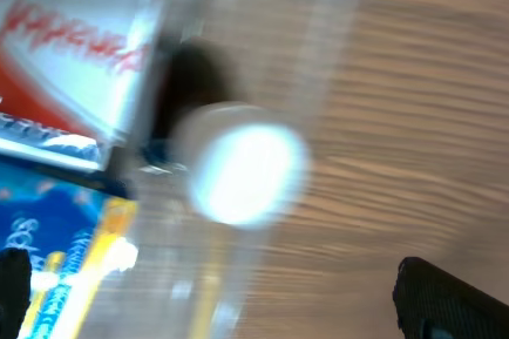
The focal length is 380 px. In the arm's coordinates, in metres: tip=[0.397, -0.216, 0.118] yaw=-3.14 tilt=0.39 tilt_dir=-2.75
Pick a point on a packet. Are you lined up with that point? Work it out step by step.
Packet: at (2, 205)
Going straight down, the gripper lands at: (129, 130)
Error right in the image: about -0.060 m
Error up in the image: about -0.018 m
Image right, in the arm's axes = (cos(yaw), sin(yaw)) = (cos(-3.14), sin(-3.14)) = (-1.000, -0.002)
Image up, in the arm's axes = (-sin(yaw), cos(yaw)) = (0.002, -1.000)
Move = error right * image right + error up * image up = -0.060 * (-1.000, -0.002) + (-0.018) * (0.002, -1.000) = (0.060, 0.018) m
Goal = tip + move = (0.397, -0.216) + (0.060, 0.018) = (0.457, -0.198) m
Length of the move = sqrt(0.060^2 + 0.018^2) = 0.063 m
Lined up (within 0.02 m)? 0.063 >= 0.02, so no
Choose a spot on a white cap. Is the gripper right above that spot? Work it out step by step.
White cap: at (242, 153)
Going straight down, the gripper lands at: (129, 130)
Error right in the image: about 0.012 m
Error up in the image: about 0.026 m, after correcting for the viewing angle (in raw pixels, the point is below the landing spot)
Image right, in the arm's axes = (cos(yaw), sin(yaw)) = (cos(-3.14), sin(-3.14)) = (-1.000, -0.002)
Image up, in the arm's axes = (-sin(yaw), cos(yaw)) = (0.002, -1.000)
Move = error right * image right + error up * image up = 0.012 * (-1.000, -0.002) + 0.026 * (0.002, -1.000) = (-0.012, -0.026) m
Goal = tip + move = (0.397, -0.216) + (-0.012, -0.026) = (0.385, -0.242) m
Length of the move = sqrt((-0.012)^2 + (-0.026)^2) = 0.029 m
Lined up (within 0.02 m)? 0.029 >= 0.02, so no
